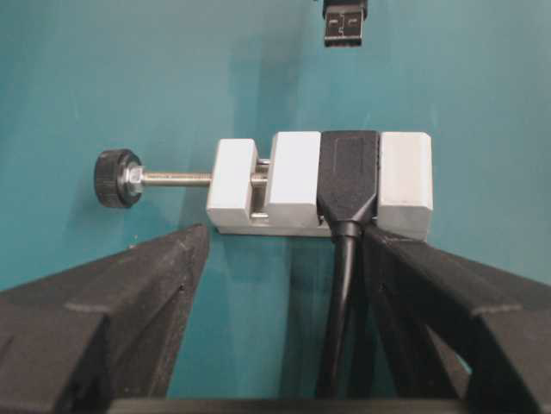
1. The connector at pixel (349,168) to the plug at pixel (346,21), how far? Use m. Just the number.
0.040
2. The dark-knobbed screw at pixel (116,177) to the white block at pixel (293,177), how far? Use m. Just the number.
0.053
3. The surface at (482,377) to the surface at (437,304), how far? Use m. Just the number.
0.018
